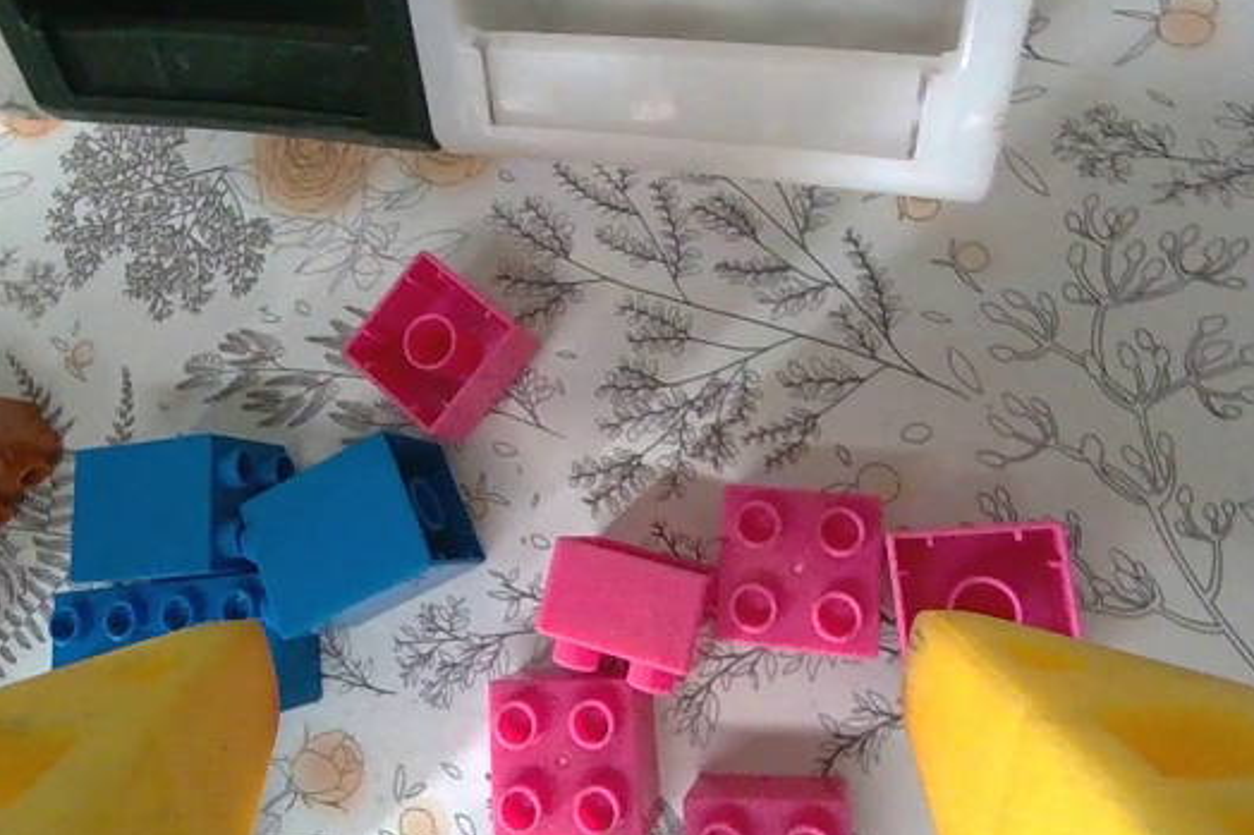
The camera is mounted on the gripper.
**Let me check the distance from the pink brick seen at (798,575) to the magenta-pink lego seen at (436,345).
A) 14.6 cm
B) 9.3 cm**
B

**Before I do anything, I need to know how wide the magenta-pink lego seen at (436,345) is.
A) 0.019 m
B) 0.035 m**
B

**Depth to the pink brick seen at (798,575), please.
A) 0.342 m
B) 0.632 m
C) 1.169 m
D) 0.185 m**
D

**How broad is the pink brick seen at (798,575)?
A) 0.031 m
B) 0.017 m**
A

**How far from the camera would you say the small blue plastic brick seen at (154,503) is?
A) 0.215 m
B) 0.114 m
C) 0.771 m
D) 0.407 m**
A

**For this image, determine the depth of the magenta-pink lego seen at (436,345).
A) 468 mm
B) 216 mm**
B

